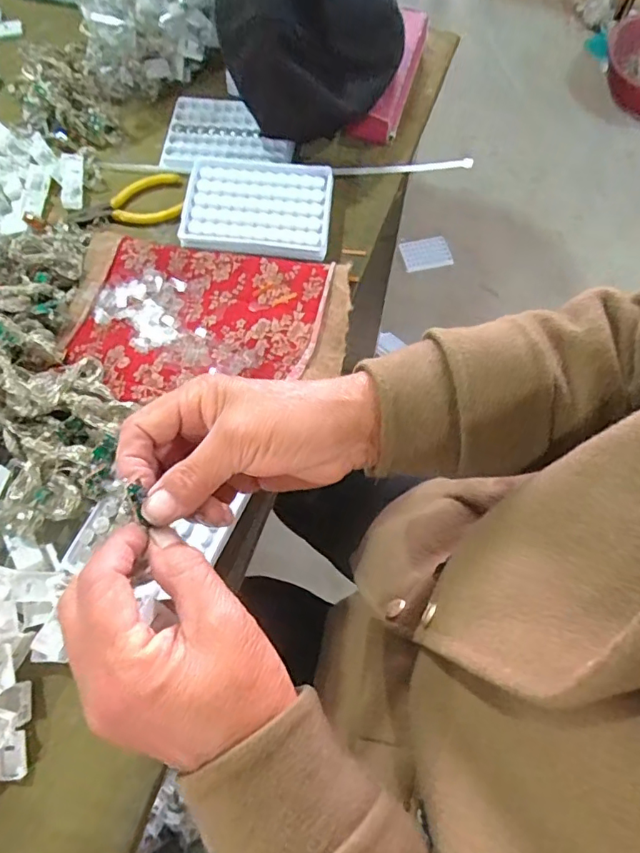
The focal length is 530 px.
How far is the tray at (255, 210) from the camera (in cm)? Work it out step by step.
Edge pixels: (183, 201), (330, 216)
Physical size ~ 13.5 cm
Size in the image = sqrt((330 - 183)**2 + (216 - 201)**2) = 148 px
Distance = focal length * physical size / size in the image = 530 * 13.5 / 148 = 48.3 cm
